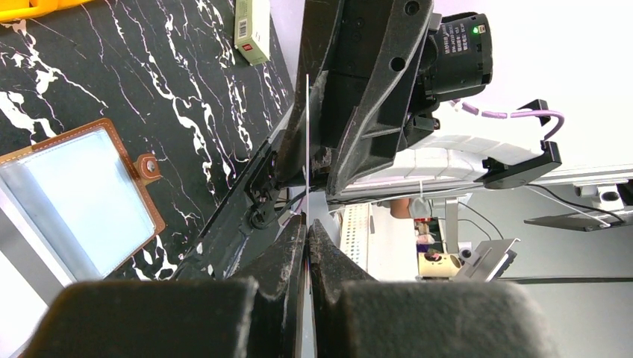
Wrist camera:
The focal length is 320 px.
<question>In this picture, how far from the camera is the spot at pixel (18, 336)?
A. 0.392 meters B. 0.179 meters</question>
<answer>B. 0.179 meters</answer>
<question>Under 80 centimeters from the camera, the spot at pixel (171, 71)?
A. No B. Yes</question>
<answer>B. Yes</answer>
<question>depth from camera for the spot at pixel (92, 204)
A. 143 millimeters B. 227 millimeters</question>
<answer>B. 227 millimeters</answer>
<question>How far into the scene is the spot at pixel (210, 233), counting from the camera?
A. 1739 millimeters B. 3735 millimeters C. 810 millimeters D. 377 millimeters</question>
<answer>D. 377 millimeters</answer>
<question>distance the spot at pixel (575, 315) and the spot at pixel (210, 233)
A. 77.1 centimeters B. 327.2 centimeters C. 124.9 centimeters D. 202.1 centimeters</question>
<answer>B. 327.2 centimeters</answer>
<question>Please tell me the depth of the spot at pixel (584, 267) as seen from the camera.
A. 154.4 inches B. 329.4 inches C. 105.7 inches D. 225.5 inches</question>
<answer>C. 105.7 inches</answer>
